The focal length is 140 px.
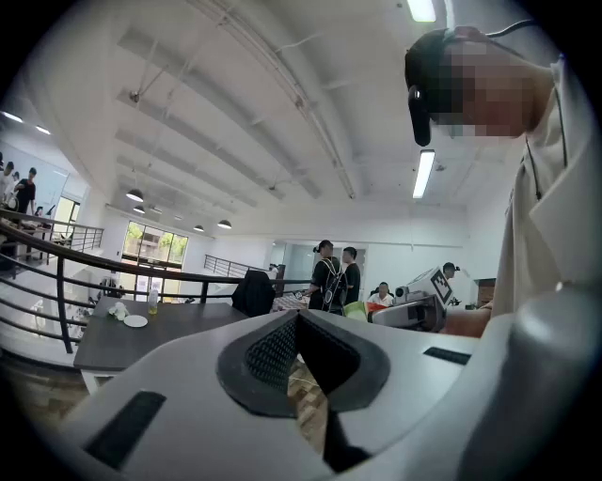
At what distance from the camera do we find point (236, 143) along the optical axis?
279.3 cm

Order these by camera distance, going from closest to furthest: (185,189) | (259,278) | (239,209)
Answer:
1. (259,278)
2. (185,189)
3. (239,209)

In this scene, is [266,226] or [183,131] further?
[266,226]

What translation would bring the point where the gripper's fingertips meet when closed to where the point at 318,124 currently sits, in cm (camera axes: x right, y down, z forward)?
(28.9, -174.9, 161.9)

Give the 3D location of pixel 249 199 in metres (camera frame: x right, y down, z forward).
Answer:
(-1.953, -1.636, 5.457)

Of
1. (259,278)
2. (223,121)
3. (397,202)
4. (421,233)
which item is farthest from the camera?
(397,202)

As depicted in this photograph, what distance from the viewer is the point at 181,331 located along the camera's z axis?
0.656 metres

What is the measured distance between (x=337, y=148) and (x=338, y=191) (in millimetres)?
1803

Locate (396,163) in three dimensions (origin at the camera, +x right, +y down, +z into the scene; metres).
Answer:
(1.889, -1.467, 2.216)

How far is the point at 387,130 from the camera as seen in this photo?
168.7 centimetres

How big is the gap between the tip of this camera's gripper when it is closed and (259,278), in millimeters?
1696

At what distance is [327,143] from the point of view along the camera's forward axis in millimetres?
2083

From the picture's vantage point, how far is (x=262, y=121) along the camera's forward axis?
6.996 ft

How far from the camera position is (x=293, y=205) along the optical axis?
5128 millimetres

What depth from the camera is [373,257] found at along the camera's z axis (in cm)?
319.1

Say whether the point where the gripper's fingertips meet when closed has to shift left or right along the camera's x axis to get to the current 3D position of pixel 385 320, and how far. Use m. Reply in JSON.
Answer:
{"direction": "right", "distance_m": 0.110}

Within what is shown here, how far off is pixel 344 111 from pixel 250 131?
1679mm

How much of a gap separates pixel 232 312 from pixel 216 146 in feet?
12.346

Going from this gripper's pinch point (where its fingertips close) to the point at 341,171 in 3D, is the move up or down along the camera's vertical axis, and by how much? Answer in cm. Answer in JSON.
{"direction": "up", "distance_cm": 149.8}

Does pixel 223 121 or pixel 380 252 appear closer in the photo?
pixel 223 121

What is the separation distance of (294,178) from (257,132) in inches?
56.42

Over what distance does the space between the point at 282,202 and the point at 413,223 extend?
424.6 cm

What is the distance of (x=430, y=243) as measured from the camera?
247.0 centimetres

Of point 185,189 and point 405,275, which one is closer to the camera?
point 405,275

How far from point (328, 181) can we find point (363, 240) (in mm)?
1805

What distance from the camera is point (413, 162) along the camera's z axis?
2.045 meters

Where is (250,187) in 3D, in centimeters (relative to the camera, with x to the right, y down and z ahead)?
(-163.3, -181.8, 459.5)
